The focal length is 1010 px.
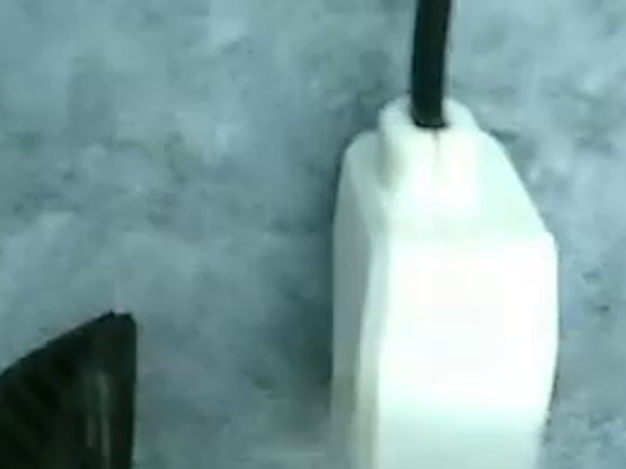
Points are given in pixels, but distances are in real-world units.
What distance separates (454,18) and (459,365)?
3.7 centimetres

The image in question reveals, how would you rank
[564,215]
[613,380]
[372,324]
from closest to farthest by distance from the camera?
[372,324]
[564,215]
[613,380]

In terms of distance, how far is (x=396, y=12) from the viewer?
0.357 ft

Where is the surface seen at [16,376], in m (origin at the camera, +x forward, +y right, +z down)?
(0.108, -0.032, 0.015)

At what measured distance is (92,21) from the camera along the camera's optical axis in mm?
105

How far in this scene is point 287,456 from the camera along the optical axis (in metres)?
0.161

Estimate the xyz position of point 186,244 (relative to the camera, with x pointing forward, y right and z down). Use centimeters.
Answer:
(12.8, -1.6, 0.1)

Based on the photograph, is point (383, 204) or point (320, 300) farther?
point (320, 300)

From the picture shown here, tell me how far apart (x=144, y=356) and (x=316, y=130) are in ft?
0.148

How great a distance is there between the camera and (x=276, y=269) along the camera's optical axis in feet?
0.437

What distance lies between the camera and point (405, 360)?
10.5 cm

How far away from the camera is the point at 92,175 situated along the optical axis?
4.69 inches

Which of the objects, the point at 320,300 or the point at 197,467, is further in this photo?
the point at 197,467

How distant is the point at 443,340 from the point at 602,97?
3.7 centimetres

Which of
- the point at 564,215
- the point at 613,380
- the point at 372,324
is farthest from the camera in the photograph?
the point at 613,380

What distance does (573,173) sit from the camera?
0.128 meters

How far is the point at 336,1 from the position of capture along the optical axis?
0.107 m

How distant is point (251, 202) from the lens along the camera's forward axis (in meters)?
0.125

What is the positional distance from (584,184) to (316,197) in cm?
3.3

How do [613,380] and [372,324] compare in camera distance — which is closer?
[372,324]

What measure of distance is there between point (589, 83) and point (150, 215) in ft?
0.178

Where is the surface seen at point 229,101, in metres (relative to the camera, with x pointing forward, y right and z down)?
(0.114, -0.010, -0.015)

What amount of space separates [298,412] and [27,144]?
0.203ft
